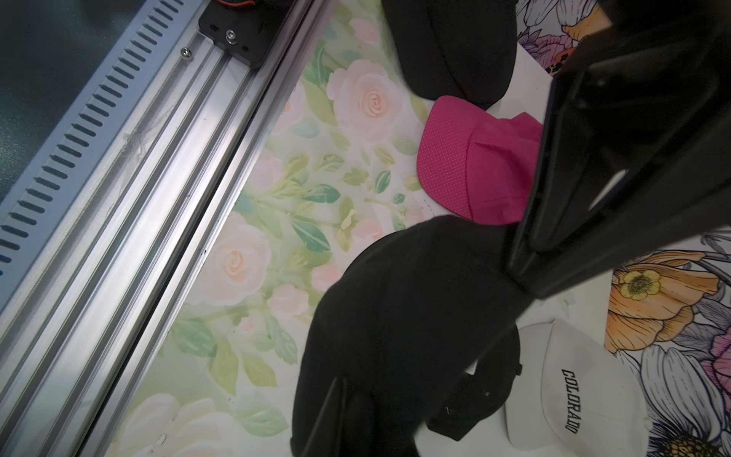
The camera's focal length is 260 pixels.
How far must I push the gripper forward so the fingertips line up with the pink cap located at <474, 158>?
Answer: Approx. 31.5 cm
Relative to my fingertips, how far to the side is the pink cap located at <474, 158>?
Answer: 16.3 cm right
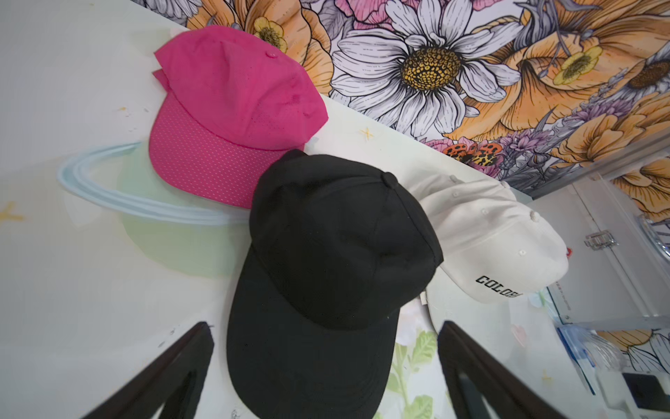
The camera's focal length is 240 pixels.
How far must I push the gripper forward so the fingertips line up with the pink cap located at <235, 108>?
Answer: Approx. 21.6 cm
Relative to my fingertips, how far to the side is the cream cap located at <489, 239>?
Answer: 20.6 cm right
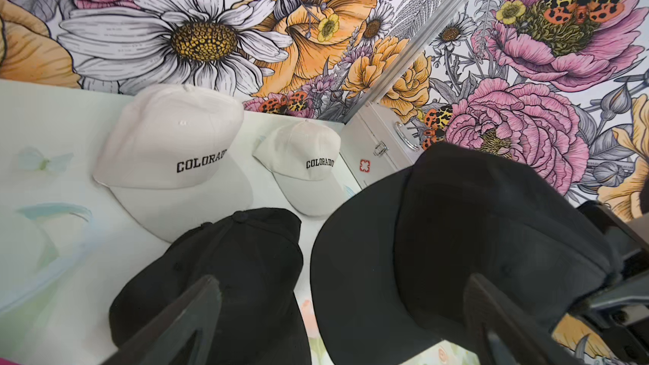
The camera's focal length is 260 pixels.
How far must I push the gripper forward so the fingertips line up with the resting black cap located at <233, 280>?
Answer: Approx. 10.5 cm
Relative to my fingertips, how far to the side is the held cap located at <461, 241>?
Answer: 8.4 cm right
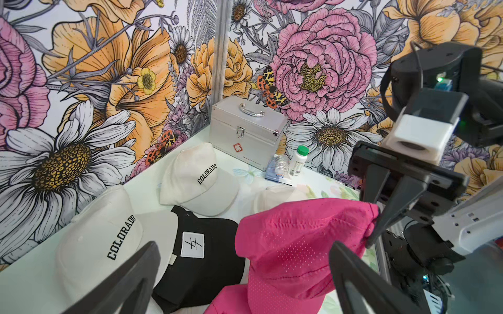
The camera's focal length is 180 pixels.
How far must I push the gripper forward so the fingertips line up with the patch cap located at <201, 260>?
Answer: Approx. 16.6 cm
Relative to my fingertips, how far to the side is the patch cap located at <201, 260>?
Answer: 9.1 cm left
